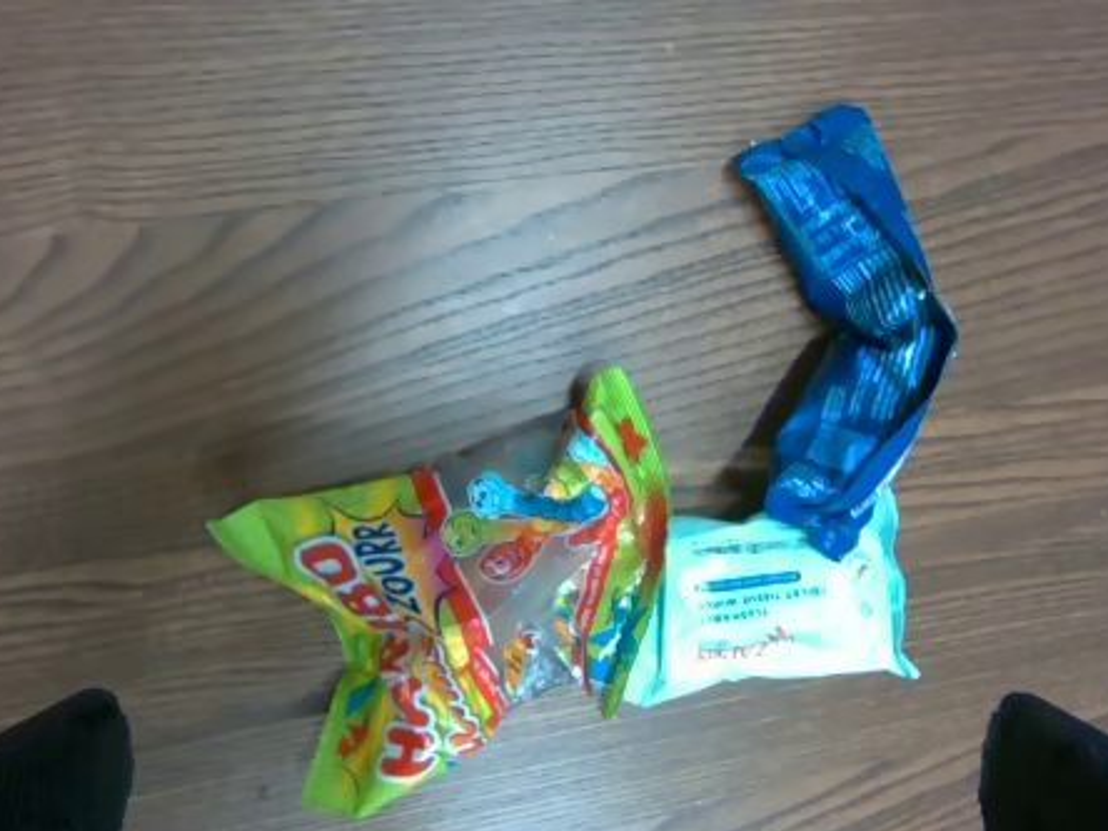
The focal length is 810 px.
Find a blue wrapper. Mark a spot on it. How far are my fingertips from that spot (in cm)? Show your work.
Where the fingertips would meet: at (537, 738), depth ≈ 9.5 cm
Blue wrapper: at (822, 175), depth ≈ 31.7 cm
Forward = object depth - fingertip depth = 31.7 - 9.5 = 22.2 cm
Right of the fingertips ≈ 10.9 cm
Down from the fingertips ≈ -14.2 cm
Total distance = √(forward² + right² + down²) = √(22.2² + 10.9² + (-14.2)²) = 28.5 cm
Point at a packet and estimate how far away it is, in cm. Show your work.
Location: (772, 612)
Edges: (754, 519), (771, 677)
Apparent size = √((771 - 754)² + (677 - 519)²) = 159 px
Real size ≈ 6.6 cm
Depth = focal length · real size / apparent size = 810 · 6.6 / 159 = 33.6 cm
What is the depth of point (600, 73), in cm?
32.3
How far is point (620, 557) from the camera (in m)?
0.318
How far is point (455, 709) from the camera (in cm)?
29.3
